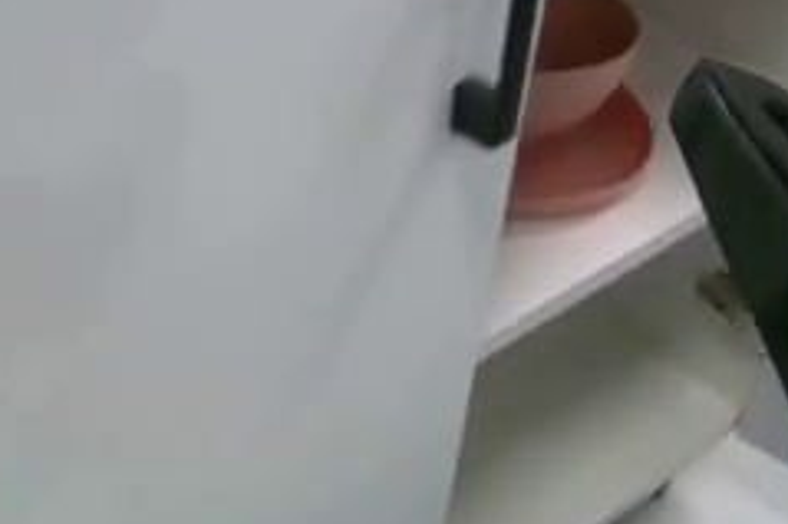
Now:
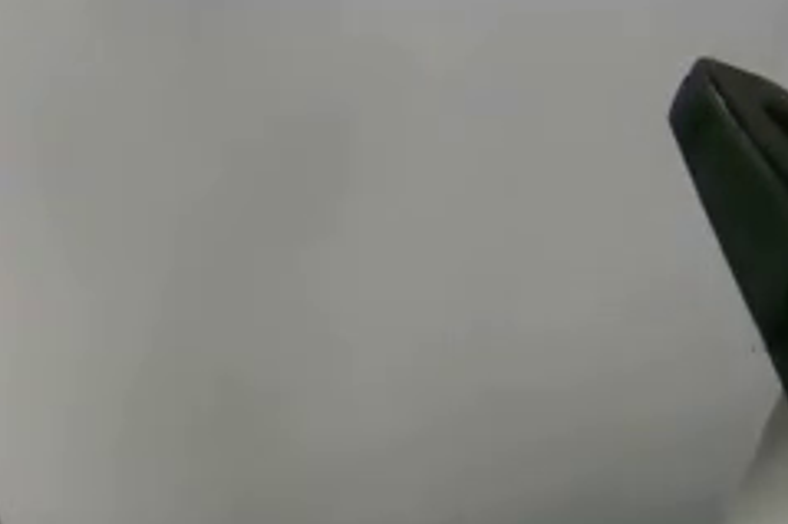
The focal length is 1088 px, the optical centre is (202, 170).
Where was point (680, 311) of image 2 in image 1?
[348, 495]
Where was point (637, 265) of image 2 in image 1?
[300, 478]
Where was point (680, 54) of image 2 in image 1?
[292, 302]
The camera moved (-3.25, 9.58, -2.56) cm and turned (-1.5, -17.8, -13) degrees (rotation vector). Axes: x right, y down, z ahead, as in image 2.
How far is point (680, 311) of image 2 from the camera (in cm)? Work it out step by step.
In image 1: (348, 495)
Lens distortion: small
Corrected for the turn = (348, 495) rotated by (1.5, 17.8, 13) degrees = (630, 557)
Disparity in y = 557 - 311 = 246 px
Pixels from centre = 557 - 170 = 387 px
Depth = (focal length * move down - pixels from centre * move ahead) / disparity = (1088 * 9.58 - 387 * (-2.56)) / 246 = (10423.04 - (-990.72)) / 246 = 11413.76 / 246 = 46.4 cm
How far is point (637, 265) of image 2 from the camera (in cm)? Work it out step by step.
In image 1: (300, 478)
Lens distortion: small
Corrected for the turn = (300, 478) rotated by (1.5, 17.8, 13) degrees = (581, 523)
Disparity in y = 523 - 265 = 258 px
Pixels from centre = 523 - 170 = 353 px
Depth = (focal length * move down - pixels from centre * move ahead) / disparity = (1088 * 9.58 - 353 * (-2.56)) / 258 = (10423.04 - (-903.68)) / 258 = 11326.72 / 258 = 43.9 cm
